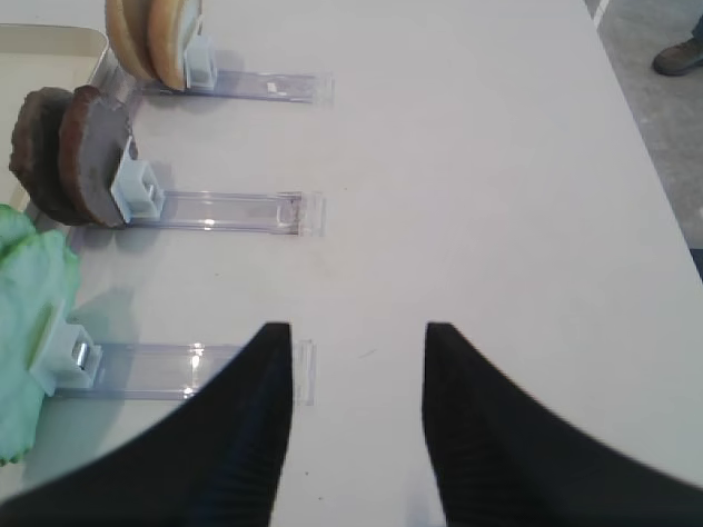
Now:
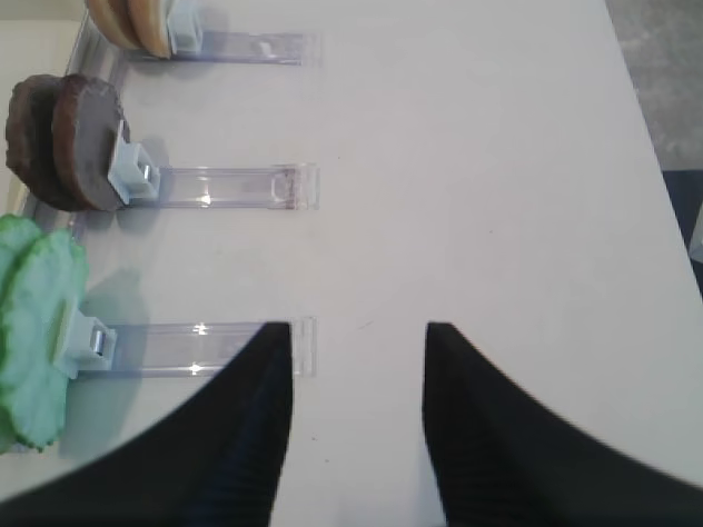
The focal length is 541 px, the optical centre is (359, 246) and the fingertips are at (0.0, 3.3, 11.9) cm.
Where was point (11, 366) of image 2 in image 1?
out of view
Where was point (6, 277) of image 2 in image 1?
out of view
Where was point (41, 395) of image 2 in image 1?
[12, 402]
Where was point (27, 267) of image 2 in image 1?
[15, 255]
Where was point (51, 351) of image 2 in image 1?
[30, 357]
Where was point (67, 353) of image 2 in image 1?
[46, 361]
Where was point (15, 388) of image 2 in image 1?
out of view
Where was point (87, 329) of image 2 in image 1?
[71, 337]
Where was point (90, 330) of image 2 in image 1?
[74, 339]
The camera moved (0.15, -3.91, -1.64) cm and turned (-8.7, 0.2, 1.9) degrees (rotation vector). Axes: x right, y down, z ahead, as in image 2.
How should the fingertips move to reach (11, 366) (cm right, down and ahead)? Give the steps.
Match in image 1: out of view, so can't triangulate
Depth: about 25.4 cm
Right of the camera: about -16.1 cm
Down from the camera: about 5.6 cm
Offset = (right, down, depth) - fingertips = (-16.1, 5.6, 25.4) - (0.0, 3.3, 11.9) = (-16.1, 2.3, 13.5) cm
Between the fingers? no
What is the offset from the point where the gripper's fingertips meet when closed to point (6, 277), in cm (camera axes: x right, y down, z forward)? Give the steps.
Match in image 1: out of view, so can't triangulate
Depth: about 26.4 cm
Right of the camera: about -17.0 cm
Down from the camera: about 1.5 cm
Offset = (right, down, depth) - fingertips = (-17.0, 1.5, 26.4) - (0.0, 3.3, 11.9) = (-17.0, -1.8, 14.5) cm
Between the fingers? no
